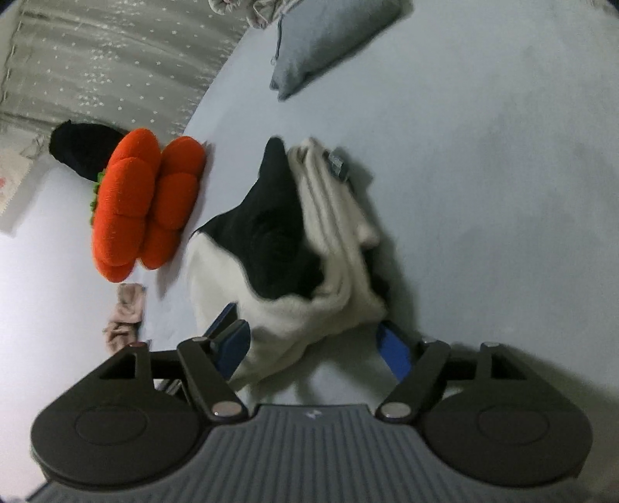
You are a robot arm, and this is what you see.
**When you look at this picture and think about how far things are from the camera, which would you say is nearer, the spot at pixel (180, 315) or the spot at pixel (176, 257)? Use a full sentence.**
Comparing the spot at pixel (180, 315) and the spot at pixel (176, 257), the smaller distance from the camera belongs to the spot at pixel (180, 315).

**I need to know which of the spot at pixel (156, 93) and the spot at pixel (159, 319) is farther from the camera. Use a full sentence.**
Of the two, the spot at pixel (156, 93) and the spot at pixel (159, 319), the farther is the spot at pixel (156, 93).

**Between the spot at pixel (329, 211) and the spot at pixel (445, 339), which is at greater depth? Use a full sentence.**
Ranking the spot at pixel (329, 211) and the spot at pixel (445, 339) by depth, the farther comes out as the spot at pixel (329, 211).

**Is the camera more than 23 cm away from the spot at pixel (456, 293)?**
no

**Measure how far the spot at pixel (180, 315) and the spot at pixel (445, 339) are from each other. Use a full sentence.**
As the crow flies, the spot at pixel (180, 315) to the spot at pixel (445, 339) is 45.8 cm.

